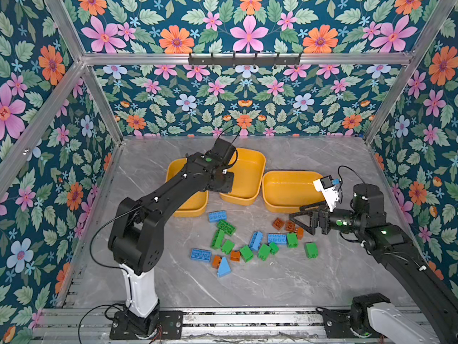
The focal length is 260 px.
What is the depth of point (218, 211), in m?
0.97
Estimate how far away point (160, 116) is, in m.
1.17
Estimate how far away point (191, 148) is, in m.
1.19
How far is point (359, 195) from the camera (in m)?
0.62
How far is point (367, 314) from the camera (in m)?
0.64
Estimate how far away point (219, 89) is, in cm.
106.7
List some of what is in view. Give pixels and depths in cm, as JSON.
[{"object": "blue lego brick", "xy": [206, 256], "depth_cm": 86.3}, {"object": "blue lego brick", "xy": [215, 216], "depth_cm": 95.6}, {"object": "blue sloped lego brick", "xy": [223, 269], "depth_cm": 83.0}, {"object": "blue lego brick", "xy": [255, 240], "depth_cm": 87.9}, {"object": "aluminium front rail", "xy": [256, 335], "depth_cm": 73.8}, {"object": "green lego brick", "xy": [291, 238], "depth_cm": 89.6}]
